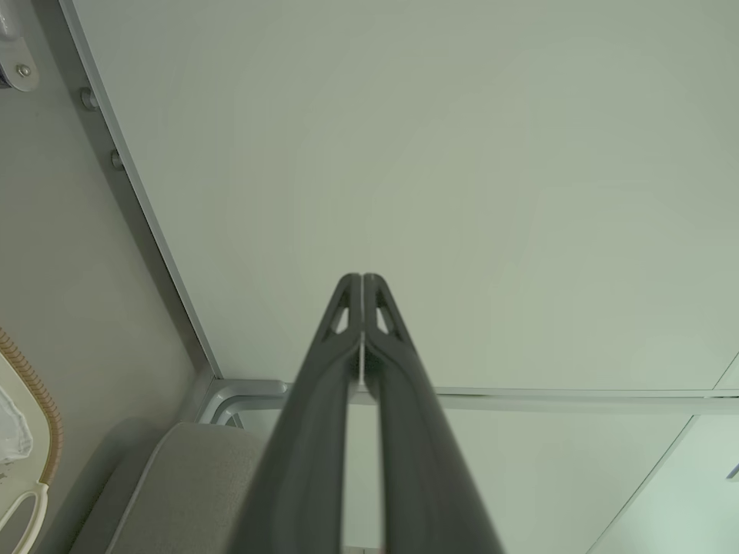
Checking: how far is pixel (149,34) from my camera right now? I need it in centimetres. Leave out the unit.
47.5
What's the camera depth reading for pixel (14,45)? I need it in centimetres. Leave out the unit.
37.8
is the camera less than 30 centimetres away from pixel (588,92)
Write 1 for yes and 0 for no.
0
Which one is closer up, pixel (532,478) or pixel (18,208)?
pixel (18,208)
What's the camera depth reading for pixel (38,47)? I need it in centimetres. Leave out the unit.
48.6
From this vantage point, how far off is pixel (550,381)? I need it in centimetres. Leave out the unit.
82.3
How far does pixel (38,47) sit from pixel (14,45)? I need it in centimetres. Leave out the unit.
14.6
